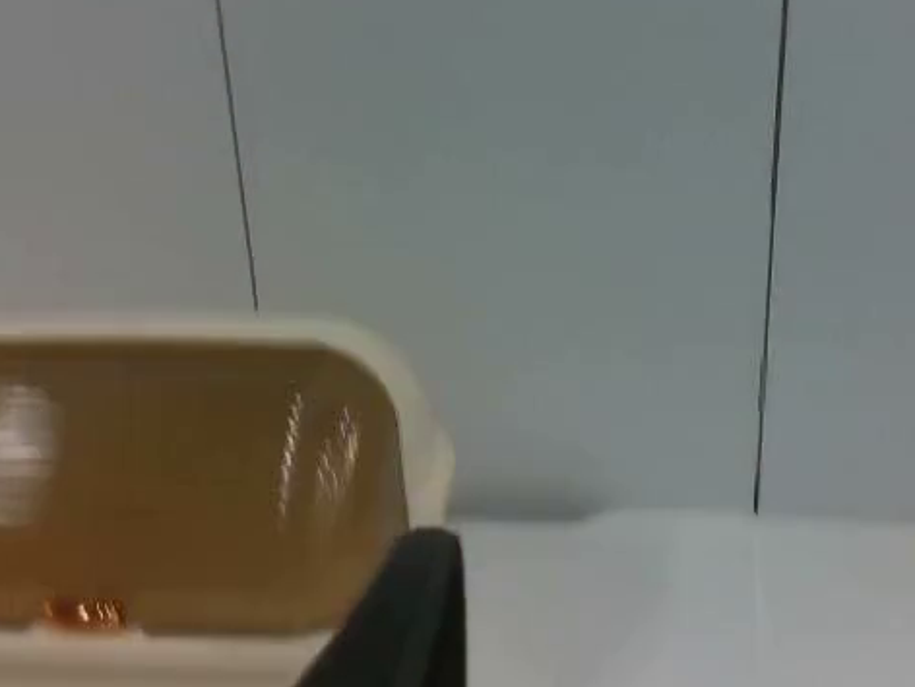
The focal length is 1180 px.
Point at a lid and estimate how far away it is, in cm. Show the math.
Position in the image: (97, 484)
Endpoints: (153, 338), (153, 633)
Span in the image = 633 - 338 = 295 px
True span ~ 16.4 cm
Distance = focal length * true span / span in the image = 1180 * 16.4 / 295 = 65.6 cm
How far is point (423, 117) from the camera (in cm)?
83.9
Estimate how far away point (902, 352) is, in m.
0.867
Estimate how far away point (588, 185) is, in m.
0.844
